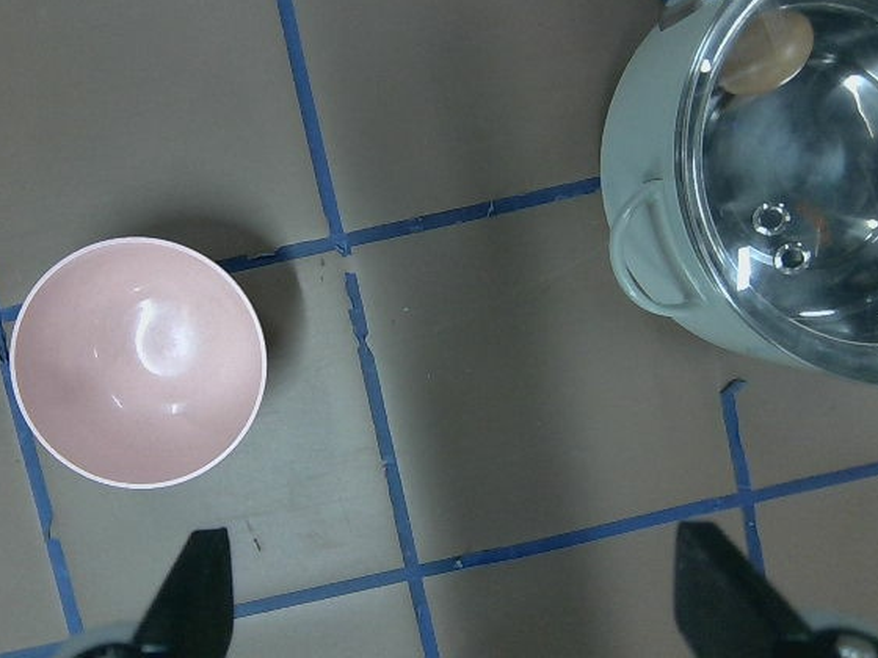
Q: Compute the distance along the gripper's forward axis from the finger tips to the lid. I need it in cm. Number only.
A: 30.5
Q: How far is the lid displaced vertically from the end effector's aim, in the end effector frame in cm? Number only. Count up as positive.
A: +11.3
Q: How far must I translate sideways so my jaws align with the lid in cm? Number only. Count right as positive.
A: +23.2
